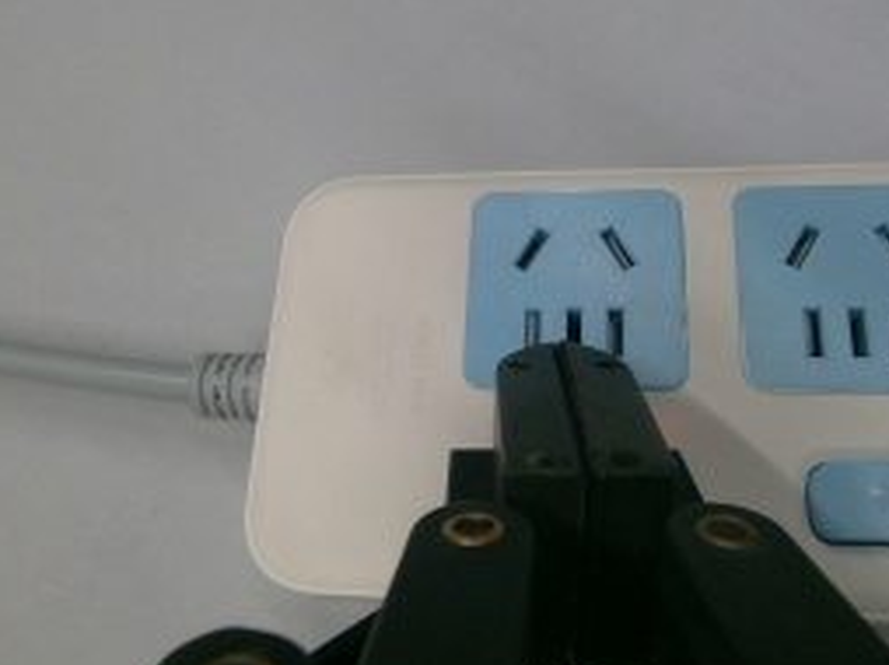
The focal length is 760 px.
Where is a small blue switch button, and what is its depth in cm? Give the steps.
Position in the image: (880, 498)
Opposite edges: (880, 463), (880, 544)
Size in the image = 544 - 463 = 81 px
True size ≈ 1.1 cm
Depth = focal length × true size / size in the image = 760 × 1.1 / 81 = 10.3 cm
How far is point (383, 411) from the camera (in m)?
0.12
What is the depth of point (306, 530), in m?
0.11
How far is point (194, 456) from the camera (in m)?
0.15
